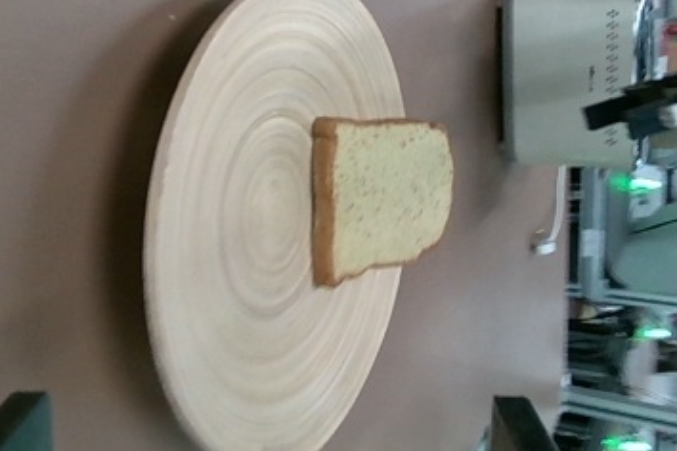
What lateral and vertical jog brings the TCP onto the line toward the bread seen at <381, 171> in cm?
right 5.1, then up 0.3
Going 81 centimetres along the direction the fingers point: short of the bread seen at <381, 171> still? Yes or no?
no
